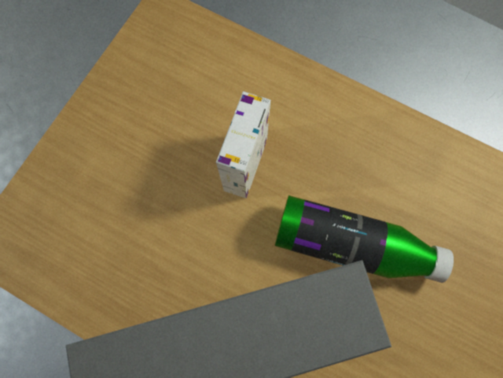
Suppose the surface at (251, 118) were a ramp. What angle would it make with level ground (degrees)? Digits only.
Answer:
0
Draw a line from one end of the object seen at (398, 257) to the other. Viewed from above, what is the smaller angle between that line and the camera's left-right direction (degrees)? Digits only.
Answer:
16
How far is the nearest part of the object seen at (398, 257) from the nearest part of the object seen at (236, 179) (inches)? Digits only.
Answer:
1.5
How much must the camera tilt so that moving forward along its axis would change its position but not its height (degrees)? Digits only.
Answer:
75
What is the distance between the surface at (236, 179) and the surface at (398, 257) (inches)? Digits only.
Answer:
5.9
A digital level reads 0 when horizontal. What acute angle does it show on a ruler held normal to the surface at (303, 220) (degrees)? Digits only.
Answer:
88
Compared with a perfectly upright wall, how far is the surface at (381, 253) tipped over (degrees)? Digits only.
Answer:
68
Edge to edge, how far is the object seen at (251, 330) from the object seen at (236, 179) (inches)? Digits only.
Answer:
3.5
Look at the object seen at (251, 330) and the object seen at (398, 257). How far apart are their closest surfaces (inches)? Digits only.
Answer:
0.8
